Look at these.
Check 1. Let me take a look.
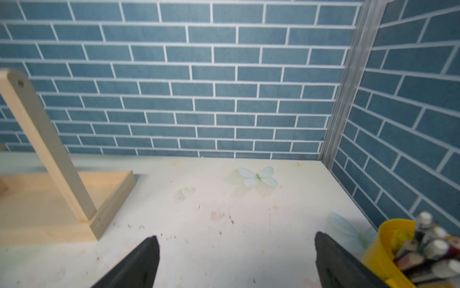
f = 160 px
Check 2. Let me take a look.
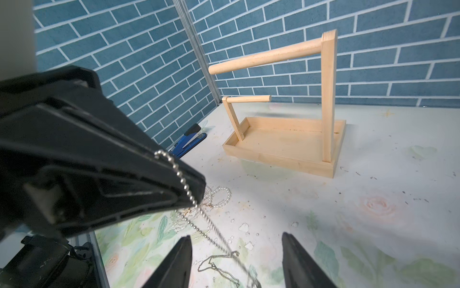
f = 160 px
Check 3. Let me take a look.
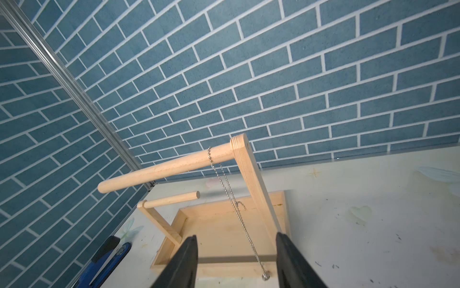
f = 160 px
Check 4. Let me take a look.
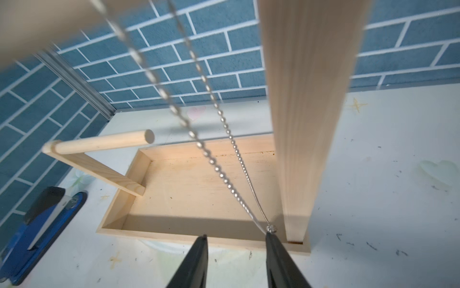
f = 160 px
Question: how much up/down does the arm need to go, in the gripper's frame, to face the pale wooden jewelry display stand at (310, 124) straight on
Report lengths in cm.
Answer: Up: 7.3 cm.

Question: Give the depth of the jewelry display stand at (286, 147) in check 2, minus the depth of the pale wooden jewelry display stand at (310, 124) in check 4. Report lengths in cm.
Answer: 41.2 cm.

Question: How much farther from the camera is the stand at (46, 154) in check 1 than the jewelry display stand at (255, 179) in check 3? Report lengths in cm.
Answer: 3.2 cm.

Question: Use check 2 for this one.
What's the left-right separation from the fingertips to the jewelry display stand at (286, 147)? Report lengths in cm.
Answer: Right: 15.1 cm.

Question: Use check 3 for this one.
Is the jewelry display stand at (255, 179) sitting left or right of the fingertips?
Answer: Right.

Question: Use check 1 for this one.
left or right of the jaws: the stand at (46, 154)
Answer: Left.

